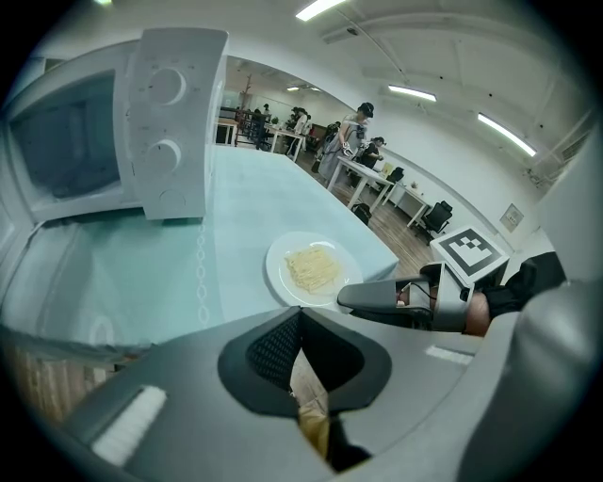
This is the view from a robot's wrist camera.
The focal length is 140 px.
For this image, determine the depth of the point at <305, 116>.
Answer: I'd say 323.2 cm.
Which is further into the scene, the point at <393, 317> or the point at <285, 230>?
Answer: The point at <285, 230> is the more distant one.
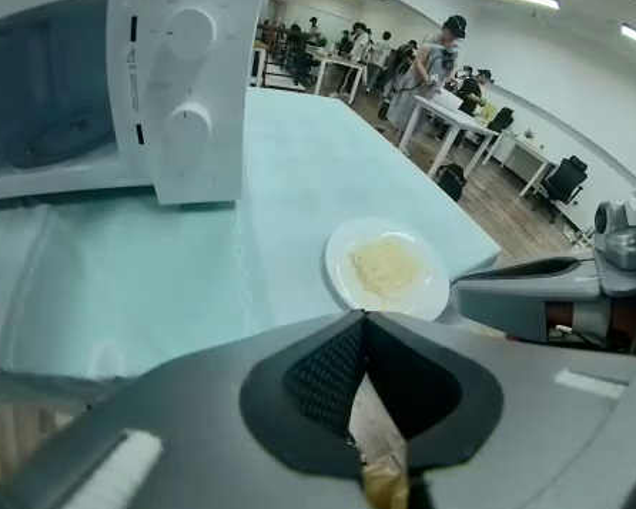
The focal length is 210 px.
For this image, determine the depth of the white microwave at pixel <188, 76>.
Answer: I'd say 12.8 cm.
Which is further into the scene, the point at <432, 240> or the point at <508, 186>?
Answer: The point at <508, 186> is the more distant one.
